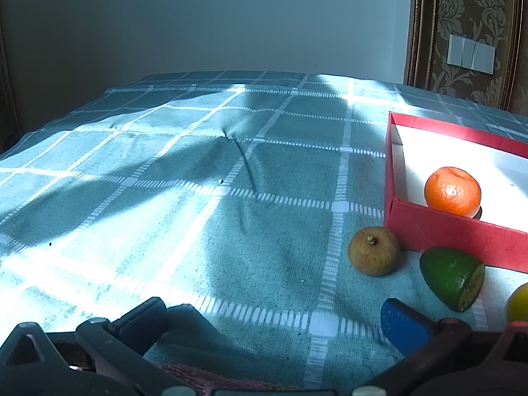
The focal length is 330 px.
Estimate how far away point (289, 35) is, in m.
0.759
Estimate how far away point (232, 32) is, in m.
0.756
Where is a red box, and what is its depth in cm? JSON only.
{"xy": [419, 227], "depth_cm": 17.9}
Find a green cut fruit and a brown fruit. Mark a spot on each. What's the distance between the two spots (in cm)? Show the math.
Green cut fruit: pixel (453, 274), depth ~ 14.6 cm
Brown fruit: pixel (374, 248), depth ~ 16.3 cm
Difference in the image plane ~ 4.2 cm
Depth difference = 16.3 - 14.6 = 1.7 cm
Total distance = sqrt(difference in the image plane**2 + depth difference**2) = sqrt(4.2**2 + 1.7**2) = 4.5 cm
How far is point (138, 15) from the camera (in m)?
0.708
